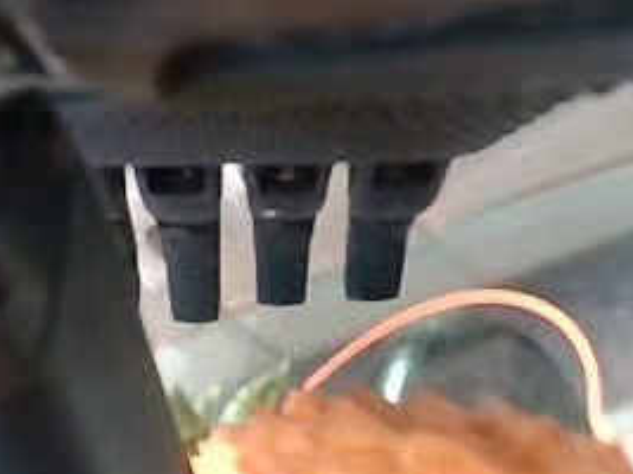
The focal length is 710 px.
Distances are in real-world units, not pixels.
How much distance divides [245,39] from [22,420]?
0.031 meters

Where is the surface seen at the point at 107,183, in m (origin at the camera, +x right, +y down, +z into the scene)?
(-0.028, -0.007, 0.094)

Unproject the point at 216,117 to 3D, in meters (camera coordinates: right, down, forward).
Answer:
(-0.010, -0.012, 0.072)

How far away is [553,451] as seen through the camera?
125 mm

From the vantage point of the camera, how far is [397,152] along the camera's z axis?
8.7 centimetres

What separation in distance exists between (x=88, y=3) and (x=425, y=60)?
23mm

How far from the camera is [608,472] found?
0.128 metres

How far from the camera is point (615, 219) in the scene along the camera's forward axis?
277 mm

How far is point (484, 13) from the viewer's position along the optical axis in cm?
5.2

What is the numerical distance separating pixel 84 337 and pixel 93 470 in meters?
0.011

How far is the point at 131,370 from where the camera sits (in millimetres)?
58

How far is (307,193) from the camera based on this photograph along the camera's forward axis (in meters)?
0.128

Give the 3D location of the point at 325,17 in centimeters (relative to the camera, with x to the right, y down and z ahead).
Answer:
(0.0, -1.4, 5.0)

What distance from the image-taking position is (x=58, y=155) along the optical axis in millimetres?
54

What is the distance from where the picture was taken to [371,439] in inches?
5.44
